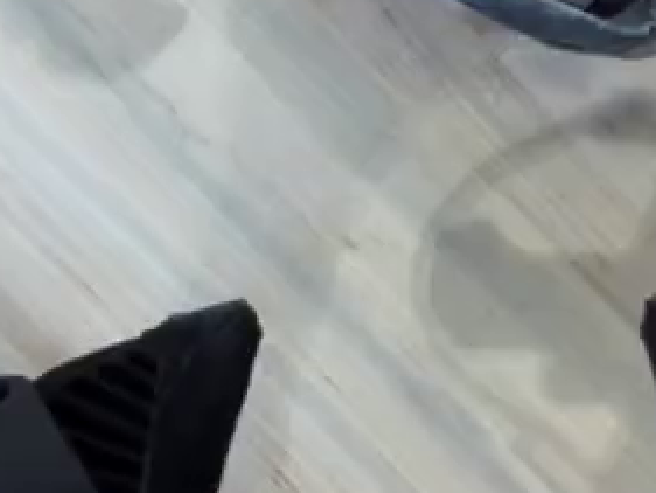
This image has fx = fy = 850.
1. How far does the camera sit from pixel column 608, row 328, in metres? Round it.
0.41 metres
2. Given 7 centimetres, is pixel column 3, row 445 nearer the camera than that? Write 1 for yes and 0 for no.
0
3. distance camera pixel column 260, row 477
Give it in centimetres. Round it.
49 centimetres
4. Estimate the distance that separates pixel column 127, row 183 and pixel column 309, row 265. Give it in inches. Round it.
4 inches
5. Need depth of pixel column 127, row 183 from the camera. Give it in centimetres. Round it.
48 centimetres
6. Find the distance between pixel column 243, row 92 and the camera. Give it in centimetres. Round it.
45 centimetres
